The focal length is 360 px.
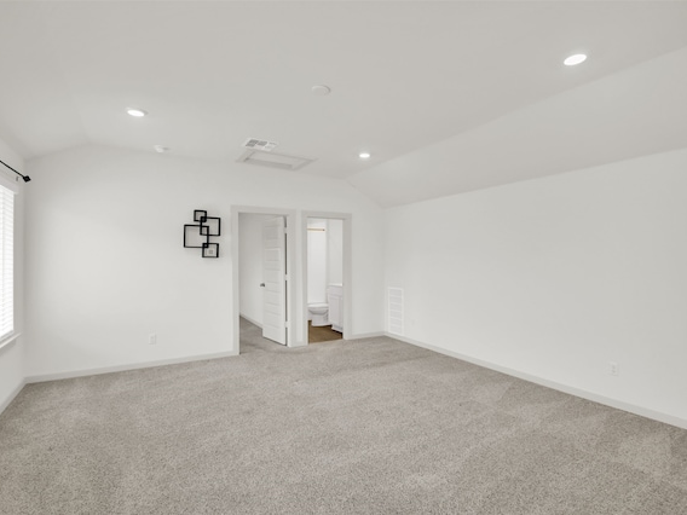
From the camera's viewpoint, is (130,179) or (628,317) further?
(130,179)

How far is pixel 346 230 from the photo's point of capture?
5930 millimetres

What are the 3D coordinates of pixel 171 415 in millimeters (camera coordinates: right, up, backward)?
(-1485, -1361, -3122)

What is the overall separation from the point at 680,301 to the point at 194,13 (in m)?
4.02

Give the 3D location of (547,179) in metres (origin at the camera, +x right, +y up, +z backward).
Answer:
(2.18, 0.84, -3.89)

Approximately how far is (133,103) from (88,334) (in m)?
2.71

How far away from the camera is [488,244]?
456cm

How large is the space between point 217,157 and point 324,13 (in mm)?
3200

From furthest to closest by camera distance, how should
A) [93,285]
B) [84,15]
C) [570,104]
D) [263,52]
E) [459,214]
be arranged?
1. [459,214]
2. [93,285]
3. [570,104]
4. [263,52]
5. [84,15]

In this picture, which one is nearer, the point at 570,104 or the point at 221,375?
the point at 570,104

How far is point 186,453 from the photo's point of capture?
2.51 m

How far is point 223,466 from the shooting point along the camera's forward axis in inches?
93.2

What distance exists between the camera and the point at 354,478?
224 centimetres

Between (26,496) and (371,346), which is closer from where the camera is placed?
(26,496)

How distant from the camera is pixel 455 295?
5.01m

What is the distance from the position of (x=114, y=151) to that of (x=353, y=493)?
4.39 meters

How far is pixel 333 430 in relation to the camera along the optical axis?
9.34 ft

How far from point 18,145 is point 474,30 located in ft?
13.3

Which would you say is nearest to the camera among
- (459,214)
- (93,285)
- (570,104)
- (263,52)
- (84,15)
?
(84,15)

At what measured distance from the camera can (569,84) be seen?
8.60ft

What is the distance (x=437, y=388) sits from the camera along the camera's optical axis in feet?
12.4

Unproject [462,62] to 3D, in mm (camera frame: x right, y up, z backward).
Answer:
(767, 1257, -2336)

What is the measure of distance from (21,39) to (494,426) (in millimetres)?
4016
